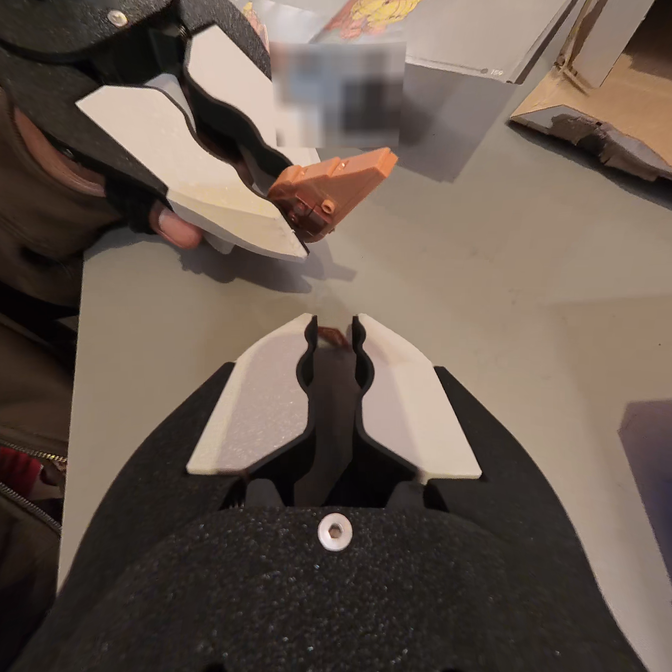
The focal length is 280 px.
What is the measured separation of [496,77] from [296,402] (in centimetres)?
16.4

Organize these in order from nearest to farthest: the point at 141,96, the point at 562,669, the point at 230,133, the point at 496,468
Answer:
the point at 562,669 < the point at 496,468 < the point at 141,96 < the point at 230,133

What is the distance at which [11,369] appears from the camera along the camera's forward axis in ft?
0.65

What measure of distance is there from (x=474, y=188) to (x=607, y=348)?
0.409 feet

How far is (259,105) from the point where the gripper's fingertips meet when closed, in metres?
0.10

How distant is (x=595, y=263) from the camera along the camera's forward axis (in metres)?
0.17

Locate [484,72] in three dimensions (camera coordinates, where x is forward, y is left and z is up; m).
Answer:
(0.128, -0.067, 0.120)

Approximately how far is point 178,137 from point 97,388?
154 mm

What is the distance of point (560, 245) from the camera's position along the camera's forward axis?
6.75 inches

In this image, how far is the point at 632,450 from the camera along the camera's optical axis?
13.4 centimetres

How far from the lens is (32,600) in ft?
0.71

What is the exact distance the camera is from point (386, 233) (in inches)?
7.39

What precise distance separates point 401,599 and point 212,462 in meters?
0.04

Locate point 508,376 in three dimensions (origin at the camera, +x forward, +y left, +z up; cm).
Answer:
(15.1, -9.3, -2.1)

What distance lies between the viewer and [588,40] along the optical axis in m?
0.19

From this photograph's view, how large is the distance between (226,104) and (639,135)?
10.21 inches

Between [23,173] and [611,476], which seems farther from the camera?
[23,173]

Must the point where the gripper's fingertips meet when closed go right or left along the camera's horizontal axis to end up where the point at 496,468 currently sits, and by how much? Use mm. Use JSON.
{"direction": "right", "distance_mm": 37}

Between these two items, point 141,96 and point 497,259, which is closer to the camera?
point 141,96

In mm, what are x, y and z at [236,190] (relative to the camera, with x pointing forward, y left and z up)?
(110, 39, 56)

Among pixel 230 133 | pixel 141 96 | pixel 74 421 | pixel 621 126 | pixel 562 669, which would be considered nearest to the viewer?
pixel 562 669

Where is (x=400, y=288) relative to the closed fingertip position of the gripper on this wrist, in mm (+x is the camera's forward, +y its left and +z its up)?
(30, -40, 21)

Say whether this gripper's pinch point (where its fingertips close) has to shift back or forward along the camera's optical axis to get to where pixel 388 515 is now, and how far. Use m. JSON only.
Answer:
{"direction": "back", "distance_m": 0.092}

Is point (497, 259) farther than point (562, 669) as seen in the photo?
Yes

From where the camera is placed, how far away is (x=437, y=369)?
0.09 metres

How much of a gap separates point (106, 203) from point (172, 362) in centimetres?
11.6

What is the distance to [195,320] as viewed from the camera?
7.19 inches
